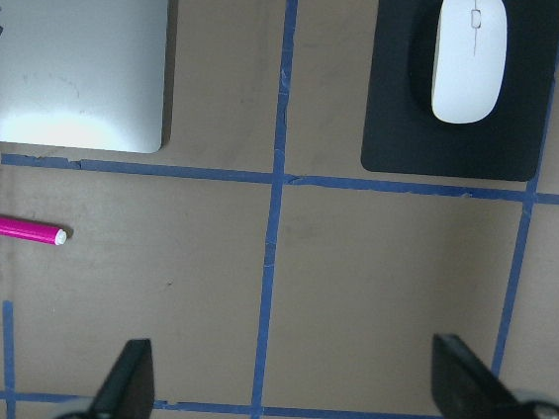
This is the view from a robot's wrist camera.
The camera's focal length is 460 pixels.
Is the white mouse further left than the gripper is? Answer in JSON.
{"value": false}

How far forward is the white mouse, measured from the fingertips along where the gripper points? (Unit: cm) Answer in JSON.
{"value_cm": 23.8}

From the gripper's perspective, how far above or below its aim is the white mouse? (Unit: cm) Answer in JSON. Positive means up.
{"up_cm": 13.8}

